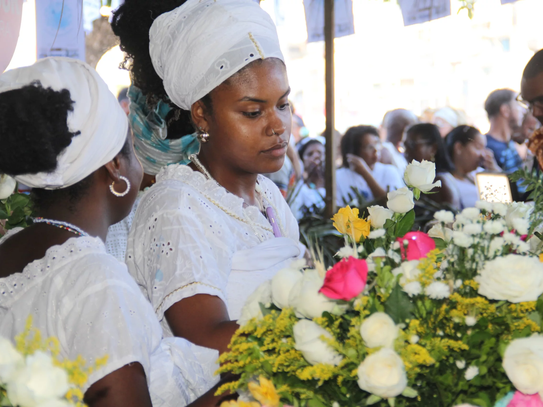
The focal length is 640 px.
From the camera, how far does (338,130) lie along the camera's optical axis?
432 inches

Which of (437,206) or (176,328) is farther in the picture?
(437,206)

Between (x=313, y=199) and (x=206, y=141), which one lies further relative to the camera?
(x=313, y=199)

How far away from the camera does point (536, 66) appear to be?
374 centimetres

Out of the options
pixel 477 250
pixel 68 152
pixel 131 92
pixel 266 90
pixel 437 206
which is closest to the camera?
pixel 477 250

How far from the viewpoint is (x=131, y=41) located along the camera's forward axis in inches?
81.4

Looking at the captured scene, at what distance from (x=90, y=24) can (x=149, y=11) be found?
2.15 meters

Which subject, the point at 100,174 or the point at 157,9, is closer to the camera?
the point at 100,174

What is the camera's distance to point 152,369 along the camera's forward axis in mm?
1331

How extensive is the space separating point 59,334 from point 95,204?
34cm

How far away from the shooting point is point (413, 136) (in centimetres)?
496

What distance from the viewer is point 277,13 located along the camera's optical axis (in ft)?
17.9

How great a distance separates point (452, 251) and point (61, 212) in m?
0.89

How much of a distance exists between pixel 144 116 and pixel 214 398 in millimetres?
1199

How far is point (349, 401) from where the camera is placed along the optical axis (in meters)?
0.95

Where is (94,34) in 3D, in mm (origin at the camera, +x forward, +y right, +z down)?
(4146, -1142, -1092)

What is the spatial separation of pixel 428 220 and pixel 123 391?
10.1 ft

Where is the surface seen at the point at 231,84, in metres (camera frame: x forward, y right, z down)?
(1.73, -0.11, -0.32)

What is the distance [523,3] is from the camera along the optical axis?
1157cm

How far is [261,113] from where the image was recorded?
1.75 meters

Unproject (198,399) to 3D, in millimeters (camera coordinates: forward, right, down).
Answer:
(1284, -146, 395)

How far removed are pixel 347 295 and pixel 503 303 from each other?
237 millimetres

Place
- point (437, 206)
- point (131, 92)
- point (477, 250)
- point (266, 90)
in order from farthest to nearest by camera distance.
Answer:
point (437, 206)
point (131, 92)
point (266, 90)
point (477, 250)
